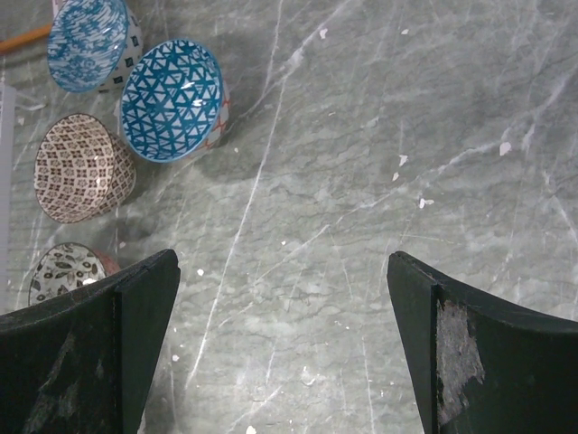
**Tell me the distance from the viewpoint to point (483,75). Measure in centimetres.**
about 28.6 cm

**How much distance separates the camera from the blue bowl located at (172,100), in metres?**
about 0.374 m

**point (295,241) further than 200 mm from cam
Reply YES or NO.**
YES

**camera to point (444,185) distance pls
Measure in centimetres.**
about 29.0 cm

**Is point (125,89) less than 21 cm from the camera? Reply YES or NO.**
NO

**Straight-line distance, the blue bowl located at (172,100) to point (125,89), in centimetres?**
about 4.6 cm

